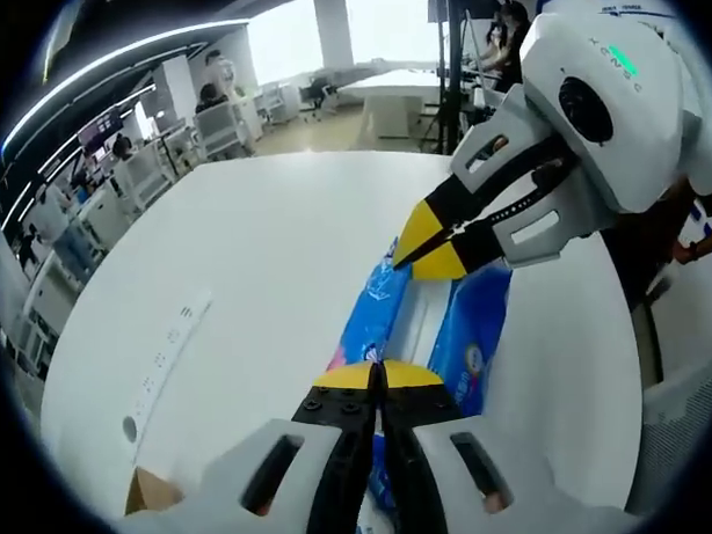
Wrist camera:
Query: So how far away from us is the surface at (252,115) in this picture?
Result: approx. 306.8 cm
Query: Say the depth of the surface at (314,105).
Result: approx. 347.4 cm
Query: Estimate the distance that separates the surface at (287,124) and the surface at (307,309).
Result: approx. 445.6 cm
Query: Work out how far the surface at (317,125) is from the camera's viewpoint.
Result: approx. 330.4 cm
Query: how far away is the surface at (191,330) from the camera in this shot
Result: approx. 26.3 cm
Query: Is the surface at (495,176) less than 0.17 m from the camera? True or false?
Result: true
